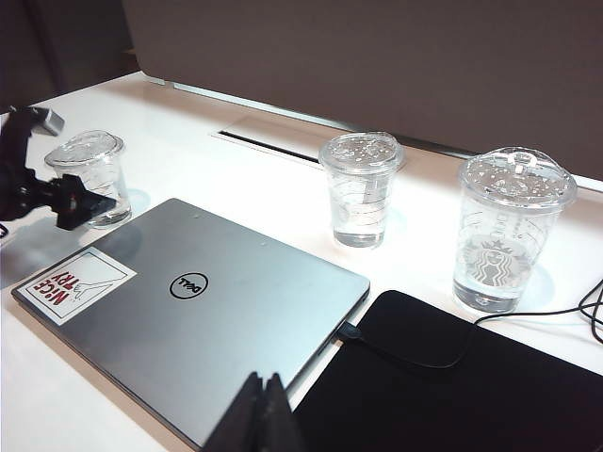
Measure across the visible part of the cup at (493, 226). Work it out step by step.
Physical span ≈ 16.4 cm
Endpoints: (456, 295), (535, 150)
Span in pixels = √((535 - 456)² + (295 - 150)²) = 165 px
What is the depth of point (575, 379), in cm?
37.1
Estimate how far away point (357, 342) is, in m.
0.41
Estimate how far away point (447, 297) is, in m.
0.47
